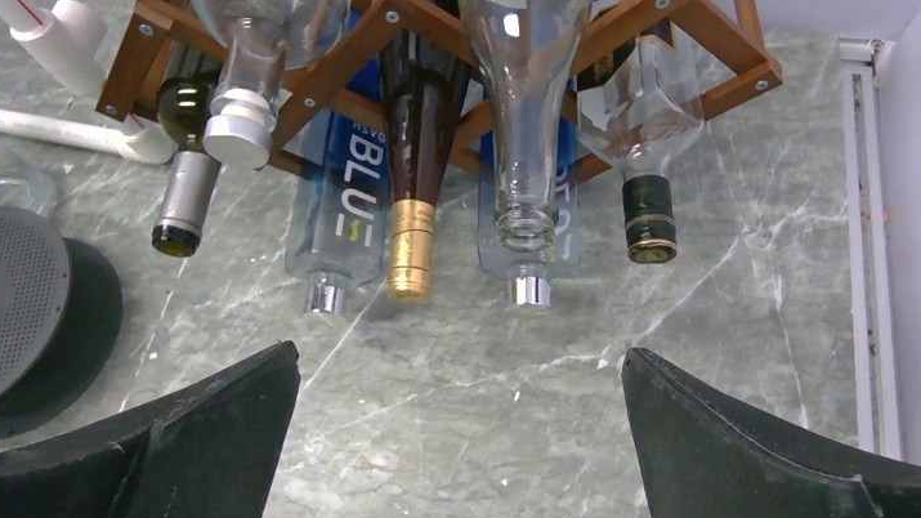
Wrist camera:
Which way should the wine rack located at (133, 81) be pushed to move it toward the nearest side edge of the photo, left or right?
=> left
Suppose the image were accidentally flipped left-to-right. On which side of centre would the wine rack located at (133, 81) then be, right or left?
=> right
